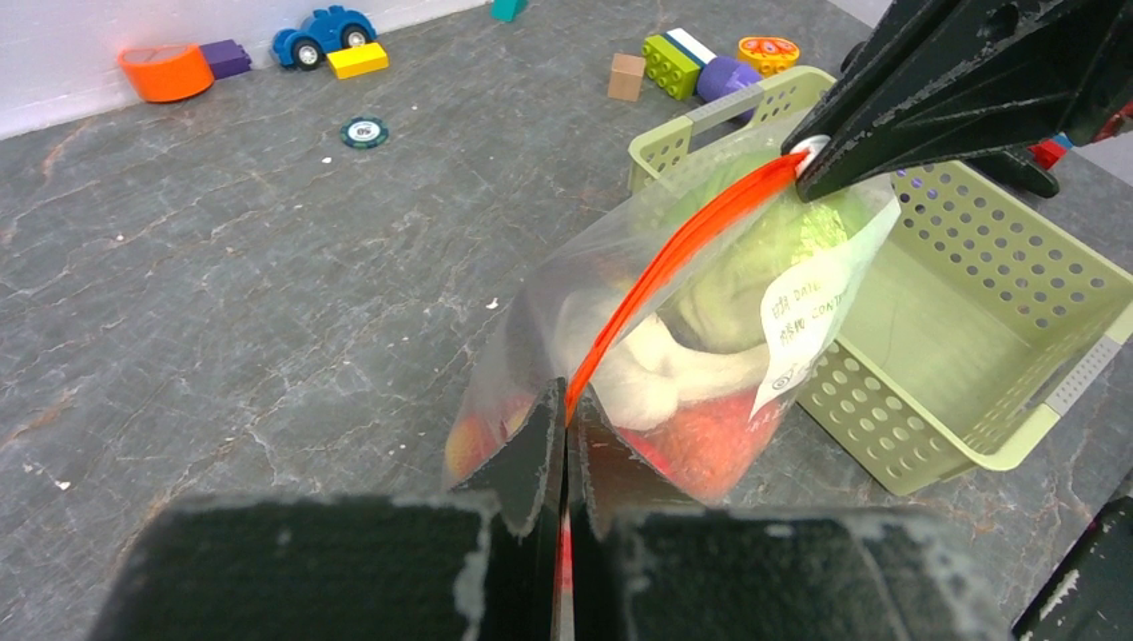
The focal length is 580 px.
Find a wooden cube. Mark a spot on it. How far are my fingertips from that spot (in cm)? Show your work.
Where the fingertips would meet: at (568, 394), depth ≈ 14.9 cm
Wooden cube: at (627, 70), depth ≈ 54.1 cm
Ahead = object depth − fingertip depth = 54.1 − 14.9 = 39.2 cm
Right of the fingertips ≈ 5.0 cm
Down from the fingertips ≈ -25.5 cm
Distance = √(ahead² + right² + down²) = √(39.2² + 5.0² + (-25.5)²) = 47.0 cm
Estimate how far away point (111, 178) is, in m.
0.448
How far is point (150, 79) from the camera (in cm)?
48.3
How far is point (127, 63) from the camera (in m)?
0.479
